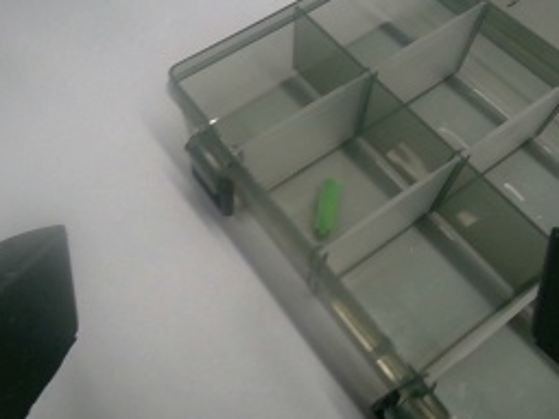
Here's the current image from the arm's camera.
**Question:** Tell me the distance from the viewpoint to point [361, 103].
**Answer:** Somewhere near 19.7 cm.

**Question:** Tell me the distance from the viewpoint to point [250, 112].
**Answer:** Somewhere near 22.7 cm.

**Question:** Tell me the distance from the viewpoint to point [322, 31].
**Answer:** Somewhere near 19.6 cm.

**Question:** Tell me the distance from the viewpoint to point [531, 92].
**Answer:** Somewhere near 23.2 cm.

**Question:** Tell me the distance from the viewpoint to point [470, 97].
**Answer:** Somewhere near 23.1 cm.

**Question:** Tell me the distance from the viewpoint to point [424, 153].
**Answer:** Somewhere near 18.5 cm.

